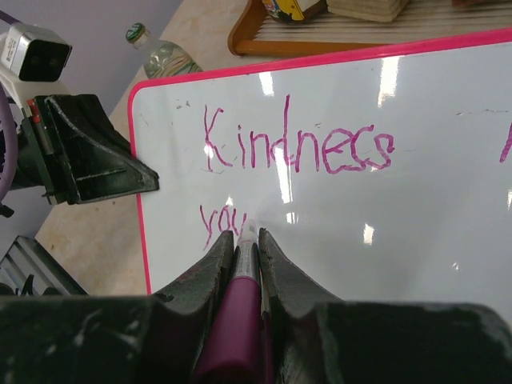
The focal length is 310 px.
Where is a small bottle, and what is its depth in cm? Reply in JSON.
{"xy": [168, 59], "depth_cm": 40.8}
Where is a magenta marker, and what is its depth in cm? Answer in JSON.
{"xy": [230, 354], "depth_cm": 6.7}
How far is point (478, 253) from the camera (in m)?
0.153
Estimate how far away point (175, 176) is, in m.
0.271
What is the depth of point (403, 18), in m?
0.396
